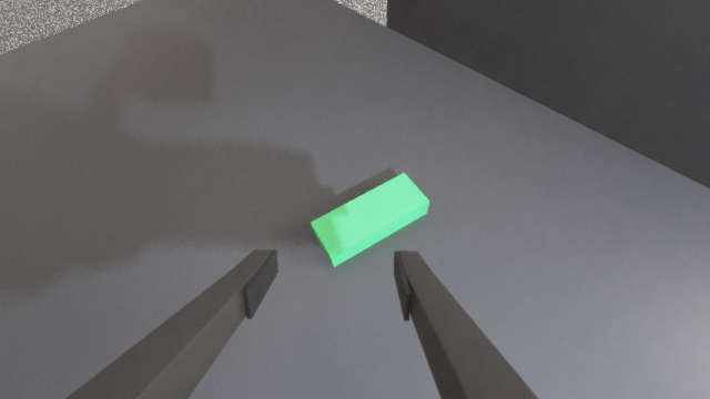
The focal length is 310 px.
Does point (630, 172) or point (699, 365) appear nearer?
point (699, 365)

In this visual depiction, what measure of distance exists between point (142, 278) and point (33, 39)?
2424mm

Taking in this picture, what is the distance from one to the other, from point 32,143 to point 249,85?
0.205 metres

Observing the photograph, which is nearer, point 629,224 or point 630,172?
point 629,224

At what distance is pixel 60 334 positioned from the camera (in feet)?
0.620

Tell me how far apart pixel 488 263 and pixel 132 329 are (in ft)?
0.732

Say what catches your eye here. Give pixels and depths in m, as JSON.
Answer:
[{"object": "block", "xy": [369, 218], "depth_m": 0.200}]

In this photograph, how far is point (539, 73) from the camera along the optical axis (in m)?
0.576

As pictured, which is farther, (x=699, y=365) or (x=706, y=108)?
(x=706, y=108)

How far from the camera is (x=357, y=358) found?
17.0 centimetres

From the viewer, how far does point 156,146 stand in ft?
0.898

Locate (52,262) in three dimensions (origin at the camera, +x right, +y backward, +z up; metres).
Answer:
(-0.213, -0.217, -0.044)

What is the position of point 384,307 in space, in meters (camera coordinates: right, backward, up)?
(0.018, -0.184, -0.065)

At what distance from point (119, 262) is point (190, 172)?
82 millimetres

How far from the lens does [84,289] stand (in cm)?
20.4

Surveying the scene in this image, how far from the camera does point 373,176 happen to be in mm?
239

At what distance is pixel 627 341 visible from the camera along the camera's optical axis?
0.544ft

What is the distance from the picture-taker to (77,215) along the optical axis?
23.8cm
